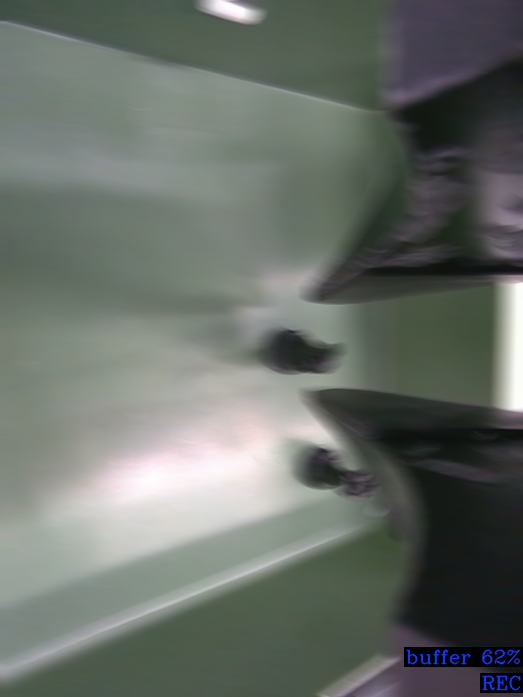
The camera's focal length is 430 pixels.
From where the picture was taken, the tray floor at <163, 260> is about 15 cm away.
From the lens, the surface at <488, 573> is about 4 cm away.
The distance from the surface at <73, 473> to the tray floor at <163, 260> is 8 cm.
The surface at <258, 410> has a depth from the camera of 17 cm.
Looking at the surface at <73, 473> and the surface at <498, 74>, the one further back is the surface at <73, 473>.
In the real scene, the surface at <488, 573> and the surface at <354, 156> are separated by 18 cm, point to point.
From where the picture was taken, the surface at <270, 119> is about 16 cm away.
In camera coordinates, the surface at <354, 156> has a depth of 18 cm.
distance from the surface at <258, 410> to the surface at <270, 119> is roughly 11 cm
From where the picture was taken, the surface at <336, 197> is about 18 cm away.
